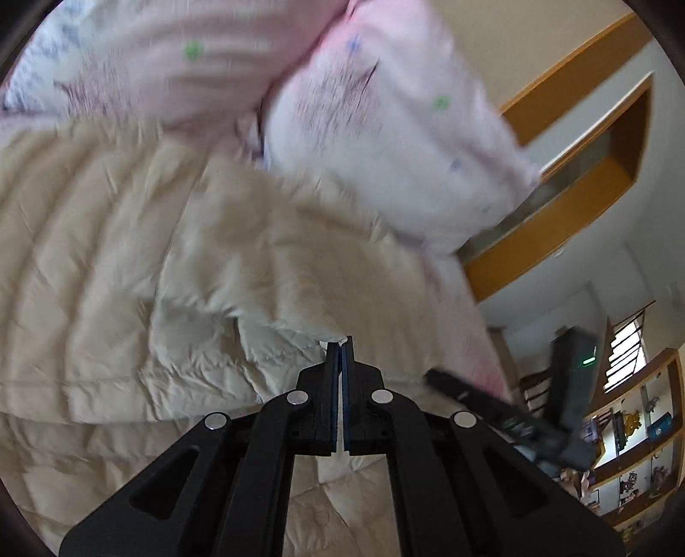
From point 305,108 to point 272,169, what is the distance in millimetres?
100

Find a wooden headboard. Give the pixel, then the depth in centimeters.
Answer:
(557,206), 133.1 centimeters

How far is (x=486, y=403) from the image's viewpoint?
0.502ft

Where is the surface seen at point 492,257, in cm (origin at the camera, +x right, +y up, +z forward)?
(105.8, 16.1, 163.6)

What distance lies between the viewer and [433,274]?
53.8cm

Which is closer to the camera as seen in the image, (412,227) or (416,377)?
(416,377)

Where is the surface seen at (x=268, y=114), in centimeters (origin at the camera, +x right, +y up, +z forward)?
(-9.8, 22.2, 29.2)

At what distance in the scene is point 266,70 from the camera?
0.259m

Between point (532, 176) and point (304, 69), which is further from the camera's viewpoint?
point (532, 176)

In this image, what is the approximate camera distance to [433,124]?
30.6 cm

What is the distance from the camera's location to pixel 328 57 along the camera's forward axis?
0.796 feet

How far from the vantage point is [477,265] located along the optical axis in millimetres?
1705

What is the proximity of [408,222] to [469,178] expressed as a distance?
147 mm

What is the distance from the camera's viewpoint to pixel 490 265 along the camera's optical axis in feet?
5.393

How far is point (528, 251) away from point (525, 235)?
0.120 meters

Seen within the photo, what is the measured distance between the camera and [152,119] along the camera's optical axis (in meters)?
0.205

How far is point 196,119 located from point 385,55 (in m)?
0.246

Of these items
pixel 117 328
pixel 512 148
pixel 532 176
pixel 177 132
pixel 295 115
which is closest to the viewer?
pixel 117 328
